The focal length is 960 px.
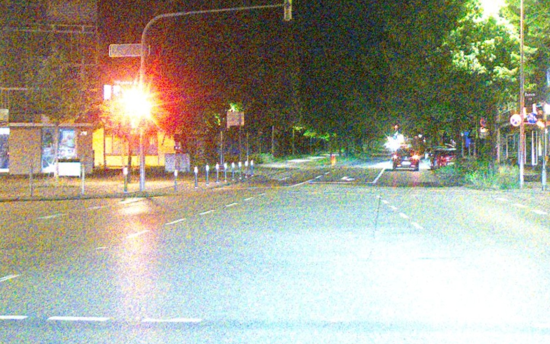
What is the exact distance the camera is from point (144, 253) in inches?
552

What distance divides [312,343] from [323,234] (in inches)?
369

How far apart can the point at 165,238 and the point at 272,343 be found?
861cm

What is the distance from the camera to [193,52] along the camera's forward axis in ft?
191

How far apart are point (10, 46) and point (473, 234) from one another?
40.6 metres

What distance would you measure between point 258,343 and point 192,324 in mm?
1009

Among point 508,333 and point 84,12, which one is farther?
point 84,12

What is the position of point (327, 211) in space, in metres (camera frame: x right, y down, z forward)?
(1.28, 0.92, 23.54)

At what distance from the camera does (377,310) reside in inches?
351

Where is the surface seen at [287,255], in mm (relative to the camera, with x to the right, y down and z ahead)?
(183, 1116, 13505)

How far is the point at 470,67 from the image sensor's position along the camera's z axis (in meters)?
37.9

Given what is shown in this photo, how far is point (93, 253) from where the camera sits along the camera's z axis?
543 inches

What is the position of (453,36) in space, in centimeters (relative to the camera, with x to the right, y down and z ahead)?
(725, -528, 3845)

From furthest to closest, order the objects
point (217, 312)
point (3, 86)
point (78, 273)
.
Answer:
point (3, 86)
point (78, 273)
point (217, 312)

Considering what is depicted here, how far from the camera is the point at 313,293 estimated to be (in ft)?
33.0

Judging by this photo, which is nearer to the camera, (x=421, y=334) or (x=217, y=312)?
(x=421, y=334)

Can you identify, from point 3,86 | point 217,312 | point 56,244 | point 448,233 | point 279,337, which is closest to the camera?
point 279,337

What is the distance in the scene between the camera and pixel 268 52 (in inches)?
2671

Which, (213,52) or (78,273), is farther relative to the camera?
(213,52)

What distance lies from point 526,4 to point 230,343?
3394 cm

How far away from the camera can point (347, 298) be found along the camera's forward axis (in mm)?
9585

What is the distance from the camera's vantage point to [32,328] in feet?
27.4

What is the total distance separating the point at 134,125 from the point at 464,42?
14.2 m
